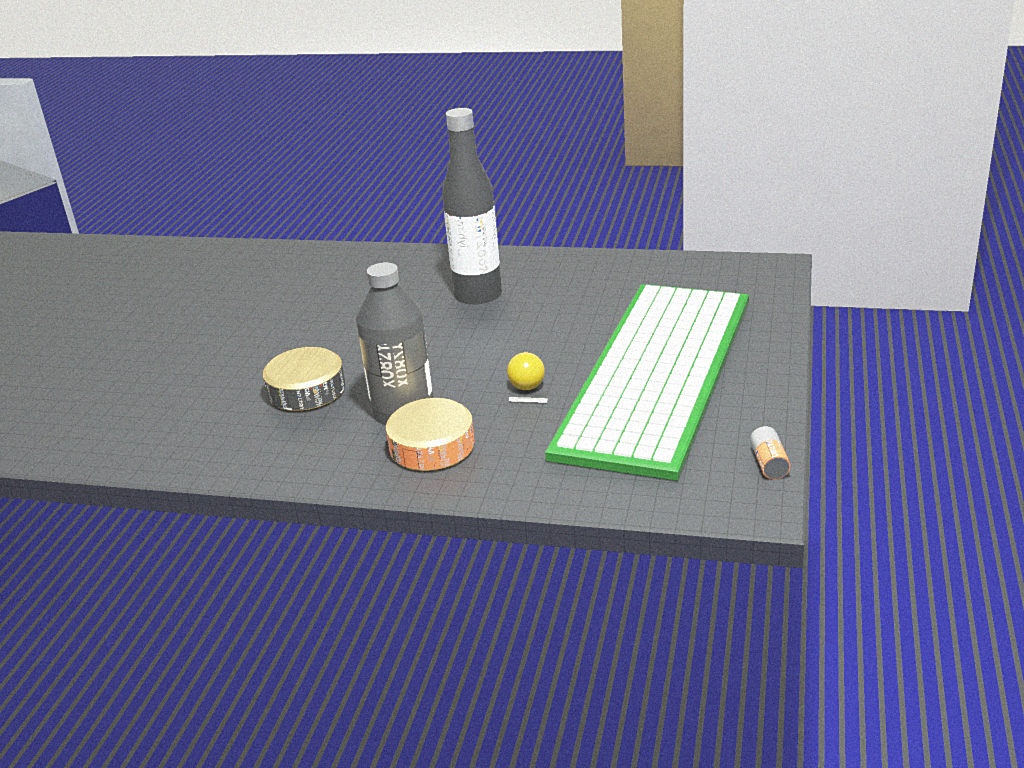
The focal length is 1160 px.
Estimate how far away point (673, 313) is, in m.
1.32
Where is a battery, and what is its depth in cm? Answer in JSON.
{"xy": [770, 453], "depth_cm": 106.1}
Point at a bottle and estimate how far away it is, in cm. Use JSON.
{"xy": [392, 344], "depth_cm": 114.2}
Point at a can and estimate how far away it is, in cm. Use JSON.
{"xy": [304, 379], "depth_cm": 122.0}
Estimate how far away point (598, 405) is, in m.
1.17
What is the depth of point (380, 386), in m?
1.17
